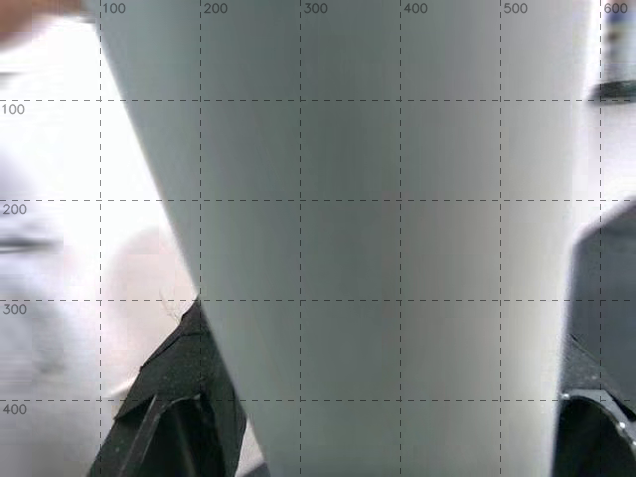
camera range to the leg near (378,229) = 4.7 centimetres
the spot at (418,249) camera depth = 4.7 centimetres
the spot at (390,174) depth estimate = 4.4 centimetres
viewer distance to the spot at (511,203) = 4.8 centimetres
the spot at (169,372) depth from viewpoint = 6.3 centimetres
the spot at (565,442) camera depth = 6.2 centimetres
